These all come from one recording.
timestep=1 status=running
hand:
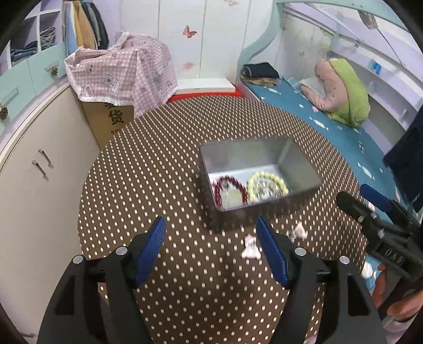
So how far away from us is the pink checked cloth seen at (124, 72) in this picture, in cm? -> I'd say 61.6 cm.
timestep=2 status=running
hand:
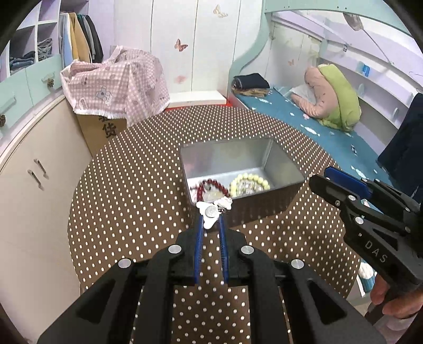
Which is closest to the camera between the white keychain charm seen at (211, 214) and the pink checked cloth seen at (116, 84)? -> The white keychain charm is closer to the camera.
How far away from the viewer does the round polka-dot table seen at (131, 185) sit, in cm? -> Roughly 24.6 cm.
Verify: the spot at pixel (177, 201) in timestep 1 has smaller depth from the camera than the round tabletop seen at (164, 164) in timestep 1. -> yes
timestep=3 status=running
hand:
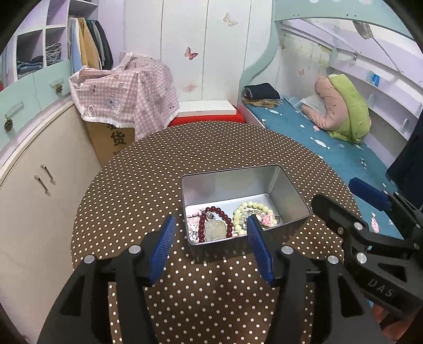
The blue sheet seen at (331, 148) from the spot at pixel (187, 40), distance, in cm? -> 150.0 cm
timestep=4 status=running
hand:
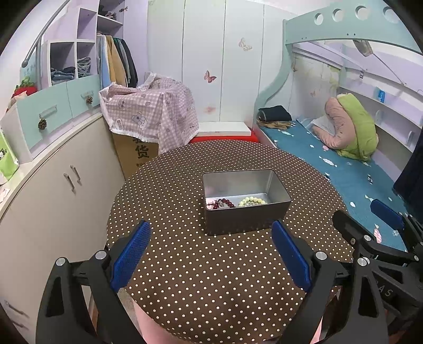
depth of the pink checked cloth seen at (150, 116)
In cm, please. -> Maybe 89.7 cm.
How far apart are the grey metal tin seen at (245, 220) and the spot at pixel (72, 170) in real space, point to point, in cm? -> Best guess: 85.5 cm.
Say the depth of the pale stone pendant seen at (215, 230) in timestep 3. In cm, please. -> Approximately 21.4 cm.
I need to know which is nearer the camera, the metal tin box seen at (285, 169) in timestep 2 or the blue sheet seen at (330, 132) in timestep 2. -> Looks like the metal tin box.
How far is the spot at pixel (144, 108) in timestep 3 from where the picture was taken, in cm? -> 76.4 cm, roughly.
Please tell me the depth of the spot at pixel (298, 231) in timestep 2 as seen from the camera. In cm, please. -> About 20.4 cm from the camera.
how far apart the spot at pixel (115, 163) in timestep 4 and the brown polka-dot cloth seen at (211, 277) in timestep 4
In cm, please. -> Somewhere around 116.5 cm.
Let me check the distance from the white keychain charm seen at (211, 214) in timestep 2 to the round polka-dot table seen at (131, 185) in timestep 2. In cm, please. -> roughly 17.6 cm
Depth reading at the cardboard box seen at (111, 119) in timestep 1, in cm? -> About 85.5 cm.
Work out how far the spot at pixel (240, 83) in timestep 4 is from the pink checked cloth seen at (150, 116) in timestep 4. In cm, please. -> Just about 107.4 cm.
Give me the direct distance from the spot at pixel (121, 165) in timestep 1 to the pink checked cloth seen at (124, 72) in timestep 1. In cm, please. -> That's roughly 68.4 cm.
